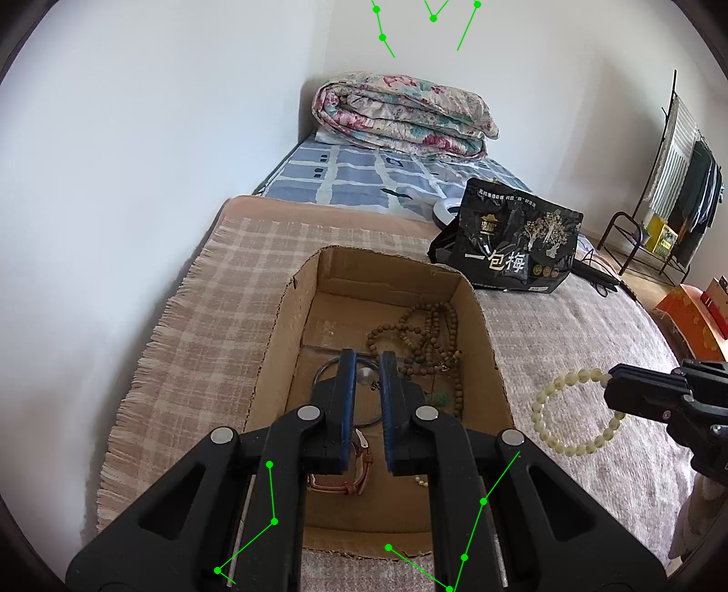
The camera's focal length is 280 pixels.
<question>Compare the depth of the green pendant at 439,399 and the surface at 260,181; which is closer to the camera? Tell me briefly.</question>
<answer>The green pendant at 439,399, I think.</answer>
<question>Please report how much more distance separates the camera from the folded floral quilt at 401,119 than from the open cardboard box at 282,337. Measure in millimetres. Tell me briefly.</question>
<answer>Just about 706 mm.</answer>
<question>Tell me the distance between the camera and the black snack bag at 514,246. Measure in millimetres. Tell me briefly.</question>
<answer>350 mm from the camera.</answer>
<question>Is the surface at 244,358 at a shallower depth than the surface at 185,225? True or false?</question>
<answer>true</answer>
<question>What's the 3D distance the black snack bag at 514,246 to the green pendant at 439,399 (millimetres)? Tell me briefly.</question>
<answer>That's roughly 242 mm.</answer>
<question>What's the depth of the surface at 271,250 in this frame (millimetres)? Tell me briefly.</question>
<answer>The depth is 373 mm.</answer>
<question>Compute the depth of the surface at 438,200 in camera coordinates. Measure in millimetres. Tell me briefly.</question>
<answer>588 mm or so.</answer>
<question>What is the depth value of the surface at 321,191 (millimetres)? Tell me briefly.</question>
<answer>594 mm or so.</answer>
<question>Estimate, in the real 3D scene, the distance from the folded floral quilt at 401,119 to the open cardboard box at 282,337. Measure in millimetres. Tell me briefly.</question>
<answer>Around 996 mm.</answer>
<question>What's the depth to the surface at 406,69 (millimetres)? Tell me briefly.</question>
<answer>Looks like 1120 mm.</answer>
